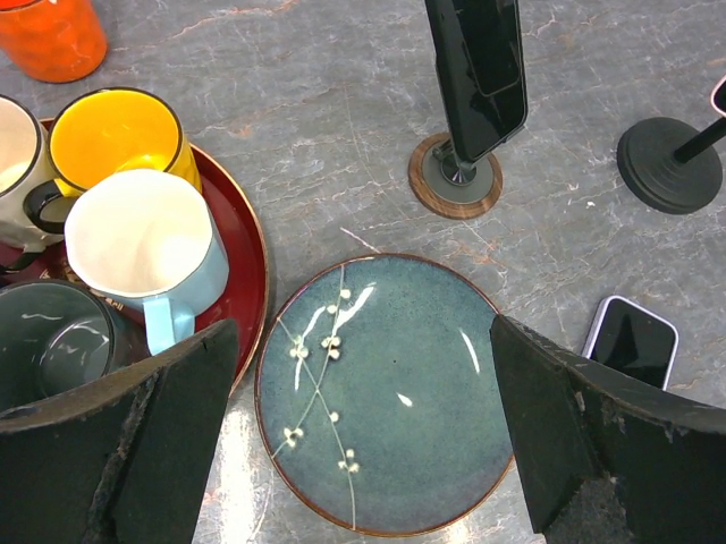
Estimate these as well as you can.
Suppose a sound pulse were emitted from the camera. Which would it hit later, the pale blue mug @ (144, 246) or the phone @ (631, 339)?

The phone.

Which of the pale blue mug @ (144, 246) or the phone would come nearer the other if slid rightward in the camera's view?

The pale blue mug.

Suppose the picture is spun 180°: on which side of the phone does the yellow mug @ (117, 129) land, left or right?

Right.

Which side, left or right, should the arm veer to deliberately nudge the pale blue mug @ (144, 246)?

Left.

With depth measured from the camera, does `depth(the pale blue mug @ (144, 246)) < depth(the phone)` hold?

Yes.

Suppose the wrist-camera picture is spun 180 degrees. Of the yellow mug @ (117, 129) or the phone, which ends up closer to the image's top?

The phone.

